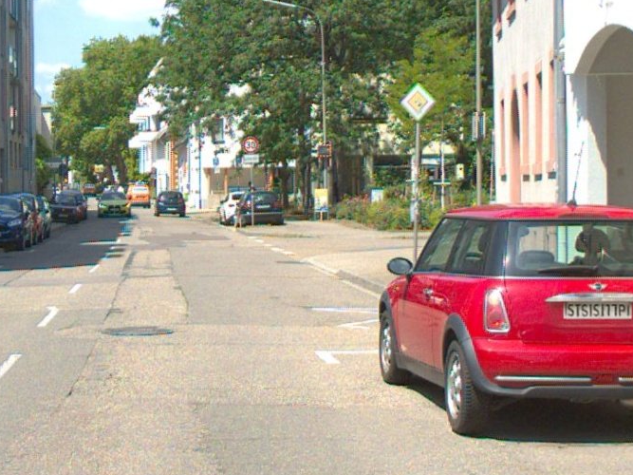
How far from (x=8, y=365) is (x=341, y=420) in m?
4.44

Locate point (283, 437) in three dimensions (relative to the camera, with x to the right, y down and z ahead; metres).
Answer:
(-0.22, 1.21, 9.81)

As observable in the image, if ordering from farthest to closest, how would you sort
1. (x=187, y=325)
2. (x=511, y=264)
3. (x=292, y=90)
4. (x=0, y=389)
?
(x=292, y=90), (x=187, y=325), (x=0, y=389), (x=511, y=264)

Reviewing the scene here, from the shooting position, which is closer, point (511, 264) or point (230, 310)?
point (511, 264)

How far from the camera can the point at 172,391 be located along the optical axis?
38.6 ft

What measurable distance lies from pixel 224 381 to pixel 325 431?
265 centimetres

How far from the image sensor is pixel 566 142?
20920 mm

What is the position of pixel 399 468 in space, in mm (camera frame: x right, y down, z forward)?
(458, 1247, 8828)

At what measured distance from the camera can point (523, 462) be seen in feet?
29.8

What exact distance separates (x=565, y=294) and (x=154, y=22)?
68613 mm

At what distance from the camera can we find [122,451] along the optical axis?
9080 mm

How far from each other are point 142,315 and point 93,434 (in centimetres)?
901

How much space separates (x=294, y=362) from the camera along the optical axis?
13.9 metres

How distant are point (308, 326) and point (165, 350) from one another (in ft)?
9.82

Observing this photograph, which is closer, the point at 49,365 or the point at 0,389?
the point at 0,389

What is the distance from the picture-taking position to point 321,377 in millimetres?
12747

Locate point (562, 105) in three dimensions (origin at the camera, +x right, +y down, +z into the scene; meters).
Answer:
(3.25, -1.68, 20.90)

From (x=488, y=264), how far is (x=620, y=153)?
1145 centimetres

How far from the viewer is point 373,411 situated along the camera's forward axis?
1096 centimetres

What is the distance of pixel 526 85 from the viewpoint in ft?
93.3

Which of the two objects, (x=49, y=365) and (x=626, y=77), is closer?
(x=49, y=365)

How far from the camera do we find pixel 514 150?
106ft

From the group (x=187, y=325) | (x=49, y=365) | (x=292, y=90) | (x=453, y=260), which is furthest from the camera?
(x=292, y=90)
